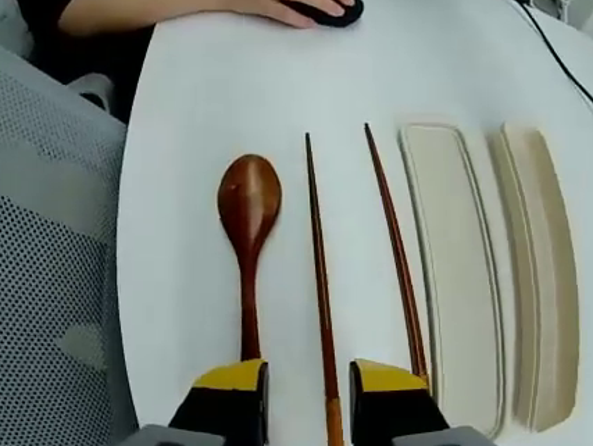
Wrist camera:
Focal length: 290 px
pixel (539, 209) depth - 16.7 centimeters
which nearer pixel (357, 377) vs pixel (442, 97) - pixel (357, 377)
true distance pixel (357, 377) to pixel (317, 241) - 9.7 centimeters
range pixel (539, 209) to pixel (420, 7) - 28.3 centimeters
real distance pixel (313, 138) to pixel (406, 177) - 7.0 centimeters
